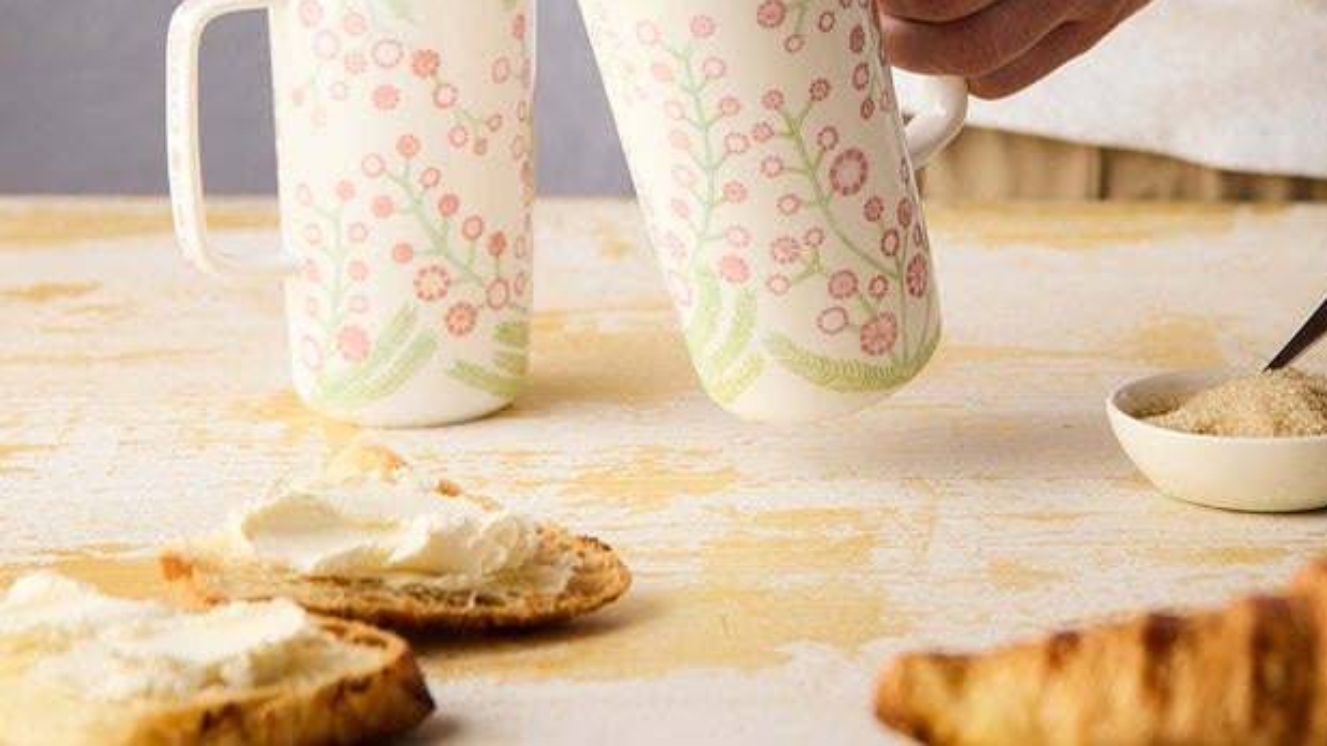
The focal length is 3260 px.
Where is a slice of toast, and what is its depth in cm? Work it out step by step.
Position in the image: (407, 596)
Opposite edges: (158, 557), (631, 579)
Span in the image = sqrt((631 - 158)^2 + (579 - 557)^2) = 474 px
Actual span ≈ 11.1 cm
Distance from the camera = focal length * actual span / span in the image = 3260 * 11.1 / 474 = 76.3 cm
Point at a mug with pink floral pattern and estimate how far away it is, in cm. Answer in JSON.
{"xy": [762, 121], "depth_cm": 81.6}
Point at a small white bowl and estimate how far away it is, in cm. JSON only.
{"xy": [1250, 456], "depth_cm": 81.6}
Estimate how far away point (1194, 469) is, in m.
0.823
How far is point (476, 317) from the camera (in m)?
0.917
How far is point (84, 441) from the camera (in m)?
0.899
